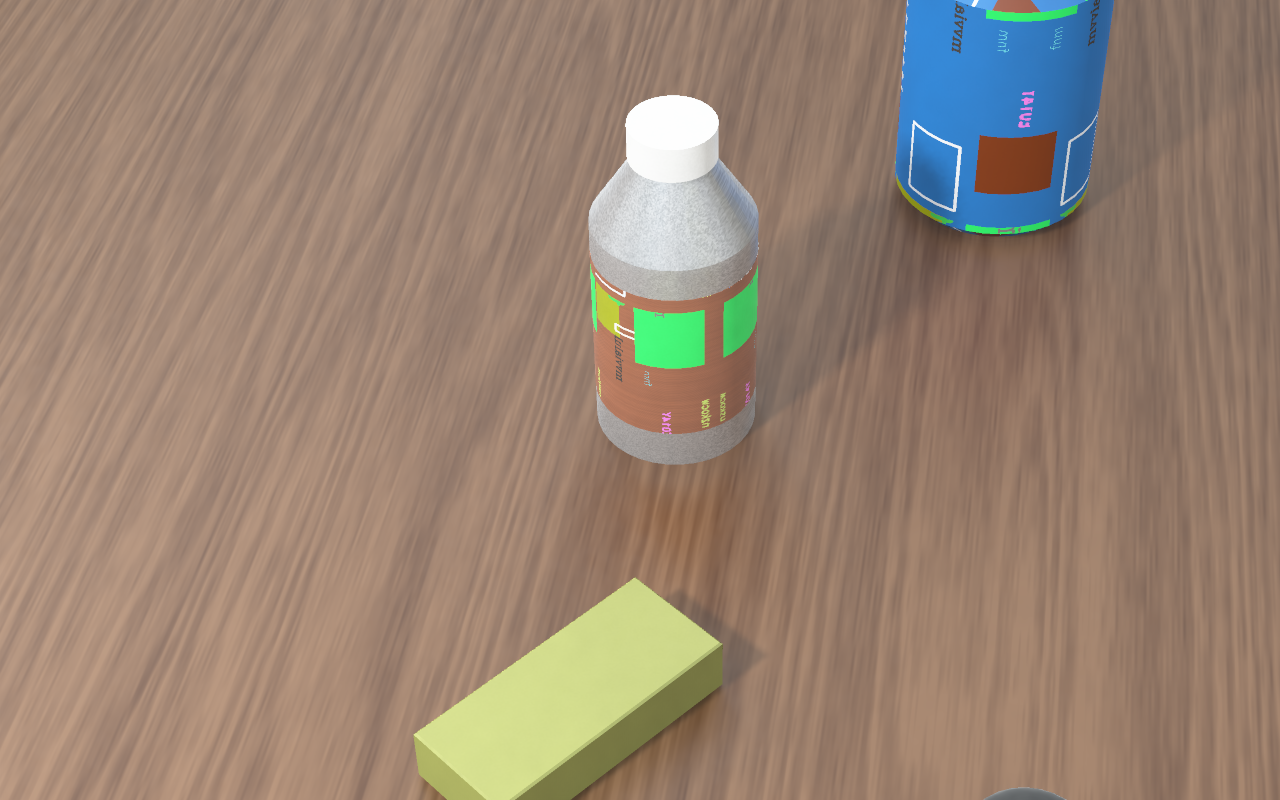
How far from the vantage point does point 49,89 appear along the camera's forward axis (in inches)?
38.26

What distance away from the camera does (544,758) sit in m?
0.674

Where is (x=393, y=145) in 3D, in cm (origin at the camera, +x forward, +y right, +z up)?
(93.7, -10.2, 10.5)

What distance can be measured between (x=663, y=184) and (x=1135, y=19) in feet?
1.152

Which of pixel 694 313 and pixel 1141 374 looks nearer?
pixel 694 313

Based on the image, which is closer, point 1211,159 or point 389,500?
point 389,500

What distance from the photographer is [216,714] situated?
2.349 feet

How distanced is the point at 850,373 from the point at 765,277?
63mm

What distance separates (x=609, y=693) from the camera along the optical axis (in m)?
0.692

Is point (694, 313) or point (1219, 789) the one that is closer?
point (1219, 789)

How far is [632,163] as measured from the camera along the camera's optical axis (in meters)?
0.731

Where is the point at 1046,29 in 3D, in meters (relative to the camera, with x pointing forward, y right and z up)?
(0.813, 0.146, 0.133)

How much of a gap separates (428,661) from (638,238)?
15.3cm

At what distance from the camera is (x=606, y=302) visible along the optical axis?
75.9 centimetres

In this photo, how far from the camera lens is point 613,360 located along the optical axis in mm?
774

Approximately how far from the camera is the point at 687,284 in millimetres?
739

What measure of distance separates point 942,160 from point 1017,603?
0.198 metres
